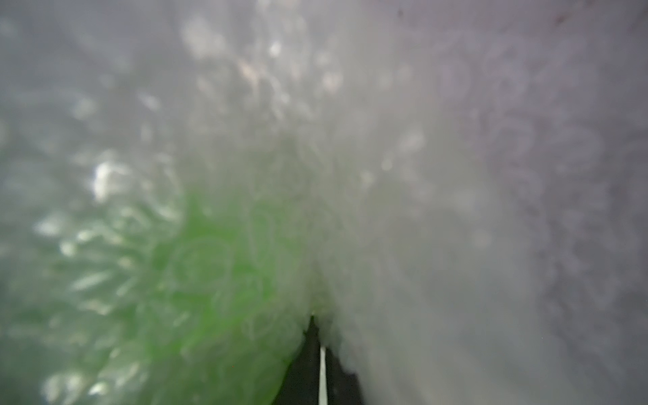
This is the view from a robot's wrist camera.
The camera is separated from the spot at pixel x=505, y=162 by 2.5 inches.
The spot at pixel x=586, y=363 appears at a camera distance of 2.6 inches.
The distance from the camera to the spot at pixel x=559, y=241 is 2.4 inches.
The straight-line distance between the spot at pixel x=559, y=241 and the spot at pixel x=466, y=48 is 2.1 inches.
